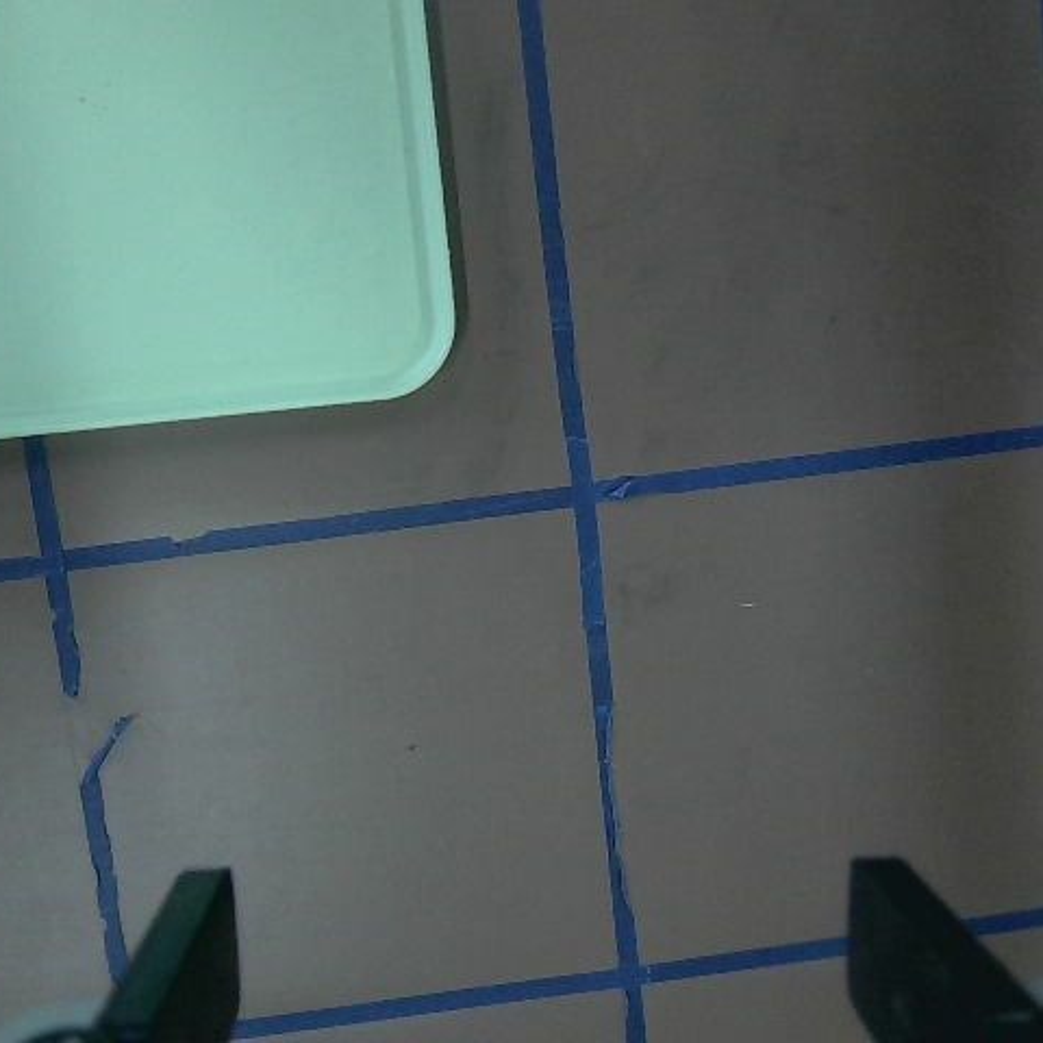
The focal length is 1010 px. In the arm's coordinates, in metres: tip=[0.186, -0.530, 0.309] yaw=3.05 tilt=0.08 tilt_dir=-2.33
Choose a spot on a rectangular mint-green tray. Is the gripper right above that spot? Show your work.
Rectangular mint-green tray: at (53, 216)
Where the gripper would land: (462, 618)
Offset right in the picture ≈ -0.174 m
Offset up in the picture ≈ 0.184 m
Picture right, in the arm's axes = (cos(yaw), sin(yaw)) = (cos(3.05), sin(3.05)) = (-0.996, 0.091)
Picture up, in the arm's axes = (-sin(yaw), cos(yaw)) = (-0.091, -0.996)
Move = offset right × picture right + offset up × picture up = -0.174 × (-0.996, 0.091) + 0.184 × (-0.091, -0.996) = (0.157, -0.199) m
Goal = tip + move = (0.186, -0.530) + (0.157, -0.199) = (0.343, -0.729) m
Length of the move = √(0.157² + (-0.199)²) = 0.253 m
Lined up (within 0.02 m)? 0.253 ≥ 0.02, so no
